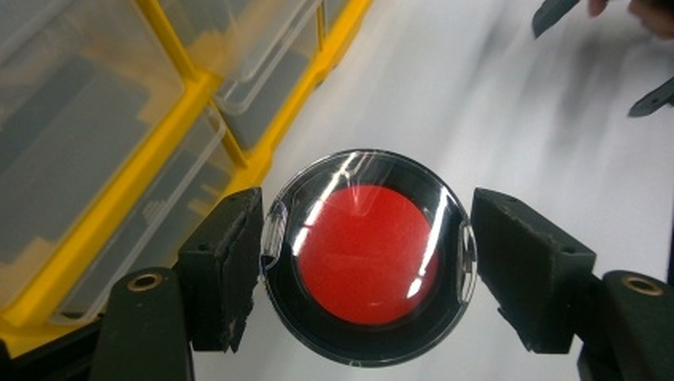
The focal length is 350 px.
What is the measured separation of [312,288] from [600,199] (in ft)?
0.944

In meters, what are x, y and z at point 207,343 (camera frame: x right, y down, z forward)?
(-0.026, 0.030, 0.068)

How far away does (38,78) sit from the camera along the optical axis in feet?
0.341

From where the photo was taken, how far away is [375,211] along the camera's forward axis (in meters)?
0.086

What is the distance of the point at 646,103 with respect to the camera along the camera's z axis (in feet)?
0.751

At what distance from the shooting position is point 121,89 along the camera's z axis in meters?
0.130

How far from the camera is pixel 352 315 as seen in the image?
0.258ft

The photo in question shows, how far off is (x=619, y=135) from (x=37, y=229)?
39.3cm

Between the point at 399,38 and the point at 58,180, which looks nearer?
the point at 58,180

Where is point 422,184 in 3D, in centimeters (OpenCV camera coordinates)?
(2.2, -0.2, 8.8)

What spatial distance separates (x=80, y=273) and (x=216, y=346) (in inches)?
4.24

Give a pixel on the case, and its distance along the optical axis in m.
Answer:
(366,256), 0.083 m

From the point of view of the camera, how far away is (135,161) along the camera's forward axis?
0.485ft

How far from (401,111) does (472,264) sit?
239 mm

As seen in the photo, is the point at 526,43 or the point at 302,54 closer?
the point at 302,54

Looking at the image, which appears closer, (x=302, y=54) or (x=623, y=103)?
(x=302, y=54)

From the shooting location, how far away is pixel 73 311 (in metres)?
0.144

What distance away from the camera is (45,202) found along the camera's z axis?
122 millimetres
